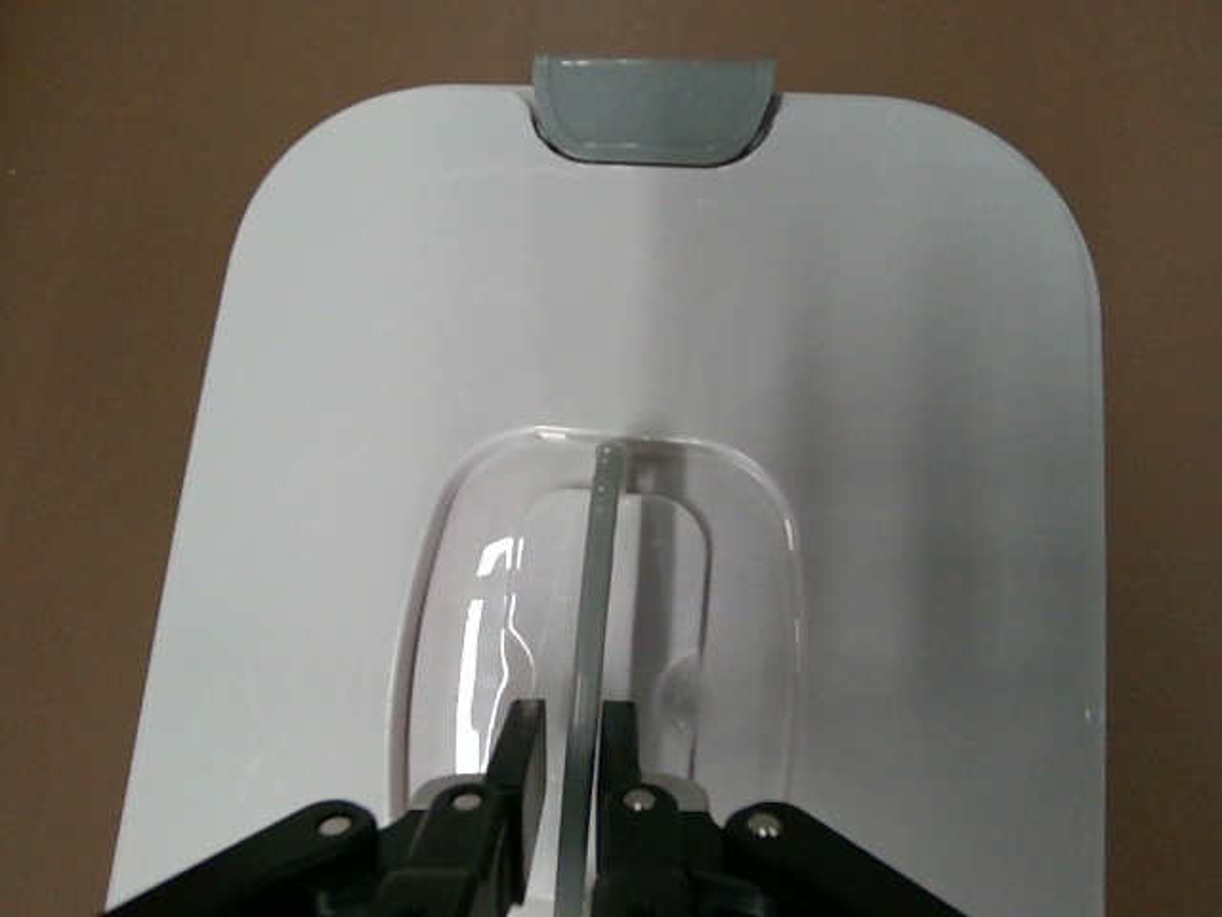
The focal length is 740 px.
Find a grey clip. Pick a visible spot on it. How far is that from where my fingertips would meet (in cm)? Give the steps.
Where the fingertips would meet: pixel (570, 746), depth: about 16.4 cm
Grey clip: pixel (638, 113), depth: about 24.0 cm
Forward = object depth - fingertip depth = 24.0 - 16.4 = 7.6 cm
Right of the fingertips: about 1.7 cm
Down from the fingertips: about -17.7 cm
Distance = sqrt(forward^2 + right^2 + down^2) = sqrt(7.6^2 + 1.7^2 + (-17.7)^2) = 19.3 cm
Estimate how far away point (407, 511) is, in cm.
23.2
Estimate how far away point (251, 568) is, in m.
0.228
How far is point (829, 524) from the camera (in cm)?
22.2
